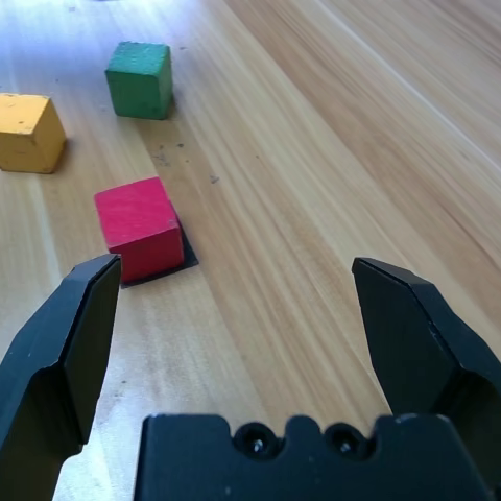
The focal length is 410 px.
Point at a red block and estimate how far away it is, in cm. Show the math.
Location: (138, 216)
Endpoints: (126, 185), (155, 273)
Apparent size = √((155 − 126)² + (273 − 185)²) = 93 px
Real size ≈ 5.4 cm
Depth = focal length × real size / apparent size = 410 × 5.4 / 93 = 23.8 cm
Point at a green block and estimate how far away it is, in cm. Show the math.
Location: (138, 72)
Endpoints: (136, 116), (141, 42)
Apparent size = √((141 − 136)² + (116 − 42)²) = 74 px
Real size ≈ 5.4 cm
Depth = focal length × real size / apparent size = 410 × 5.4 / 74 = 29.9 cm
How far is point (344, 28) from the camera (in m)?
0.386
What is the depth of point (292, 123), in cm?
31.8
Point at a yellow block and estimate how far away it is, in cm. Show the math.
Location: (19, 127)
Endpoints: (18, 170), (23, 95)
Apparent size = √((23 − 18)² + (170 − 95)²) = 75 px
Real size ≈ 5.1 cm
Depth = focal length × real size / apparent size = 410 × 5.1 / 75 = 27.9 cm
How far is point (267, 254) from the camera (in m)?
0.256
